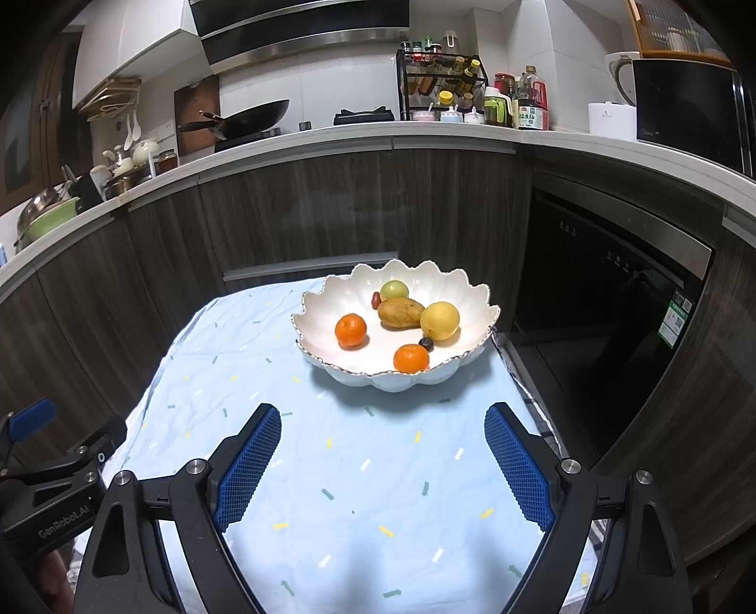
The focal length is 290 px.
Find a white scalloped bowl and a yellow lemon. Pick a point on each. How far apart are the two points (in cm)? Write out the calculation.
White scalloped bowl: pixel (326, 302), depth ≈ 46.9 cm
Yellow lemon: pixel (439, 321), depth ≈ 39.3 cm
Gap across the image ≈ 17.3 cm
Depth gap = 46.9 - 39.3 = 7.6 cm
Total distance = √(gap across the image² + depth gap²) = √(17.3² + 7.6²) = 18.9 cm
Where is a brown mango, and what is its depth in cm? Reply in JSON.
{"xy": [401, 312], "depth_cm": 43.8}
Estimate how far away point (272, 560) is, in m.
0.185
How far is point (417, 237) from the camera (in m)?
0.840
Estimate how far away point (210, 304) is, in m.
0.571
